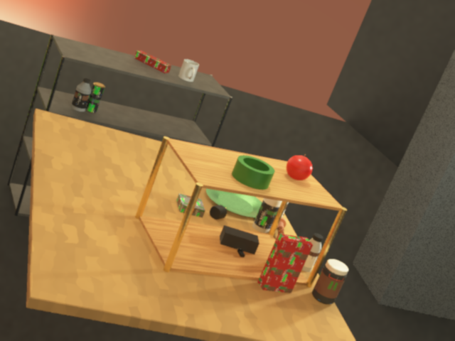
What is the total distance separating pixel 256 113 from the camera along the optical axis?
6624 mm

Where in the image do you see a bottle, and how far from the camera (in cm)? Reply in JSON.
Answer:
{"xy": [266, 215], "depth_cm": 251.4}

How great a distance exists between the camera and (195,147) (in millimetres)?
2243

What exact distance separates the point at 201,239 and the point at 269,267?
24.8cm

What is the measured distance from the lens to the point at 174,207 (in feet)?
8.112

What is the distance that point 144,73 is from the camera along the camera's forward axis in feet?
11.785

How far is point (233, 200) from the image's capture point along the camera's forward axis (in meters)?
2.679

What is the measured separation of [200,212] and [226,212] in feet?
0.289

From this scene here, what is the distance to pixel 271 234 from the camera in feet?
8.269

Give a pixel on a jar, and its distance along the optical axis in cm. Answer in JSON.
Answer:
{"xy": [330, 281], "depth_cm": 221.2}

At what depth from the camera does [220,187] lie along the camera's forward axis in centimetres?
203.7

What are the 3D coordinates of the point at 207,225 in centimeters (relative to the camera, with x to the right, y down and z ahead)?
(-5.9, 16.7, 241.7)

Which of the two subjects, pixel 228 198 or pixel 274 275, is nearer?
pixel 274 275

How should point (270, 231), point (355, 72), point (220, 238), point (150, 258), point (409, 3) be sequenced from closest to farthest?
point (150, 258) → point (220, 238) → point (270, 231) → point (409, 3) → point (355, 72)

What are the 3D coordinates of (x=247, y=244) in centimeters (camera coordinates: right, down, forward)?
(5.9, 21.5, 233.4)

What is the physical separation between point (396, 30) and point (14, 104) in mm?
3610

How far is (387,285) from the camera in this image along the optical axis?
162.34 inches

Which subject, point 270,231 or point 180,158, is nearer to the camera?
point 180,158

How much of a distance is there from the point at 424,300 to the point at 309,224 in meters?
0.890
